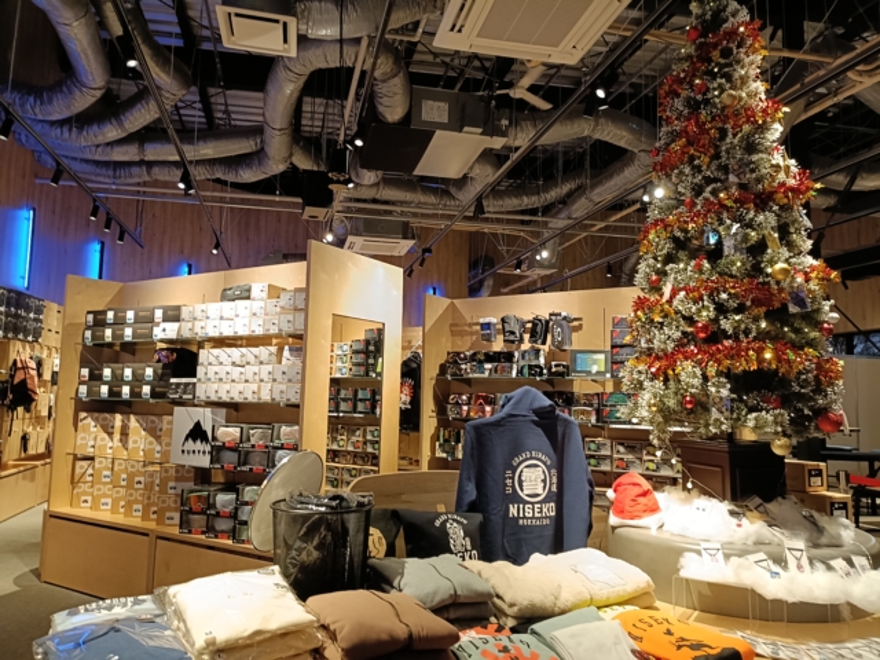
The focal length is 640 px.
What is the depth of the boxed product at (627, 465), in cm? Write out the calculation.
Opposite edges: (613, 463), (641, 464)
Real size: about 21.0 cm
Size in the image = sqrt((641 - 613)^2 + (464 - 463)^2) = 28 px
Distance = focal length * real size / size in the image = 640 * 21.0 / 28 = 480.0 cm
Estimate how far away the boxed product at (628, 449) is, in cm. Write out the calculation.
Opposite edges: (613, 447), (643, 450)
Real size: about 22.5 cm
Size in the image = sqrt((643 - 613)^2 + (450 - 447)^2) = 30 px
Distance = focal length * real size / size in the image = 640 * 22.5 / 30 = 480.0 cm
